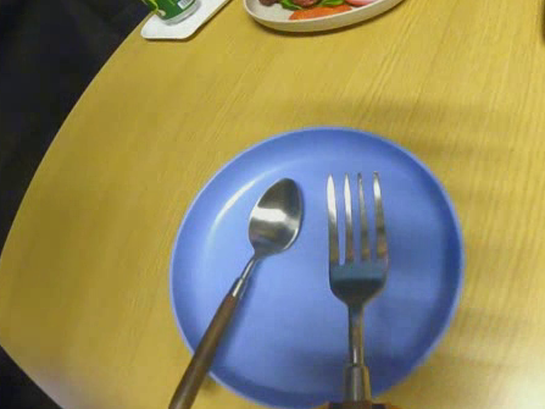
Find the white coaster. Give the pixel, then the depth in inches. Answer skip if you can't see it.
(x=213, y=0), 19.8 inches
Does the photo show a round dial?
no
Please verify whether the lens is less than 30 inches from the surface at (x=121, y=368).
yes
I want to know how far the surface at (x=409, y=100) is from the camera.
11.7 inches
Where in the image do you see a blue plate, and how far from the camera (in inches)? Answer skip if you can't see it.
(x=413, y=203), 9.7 inches
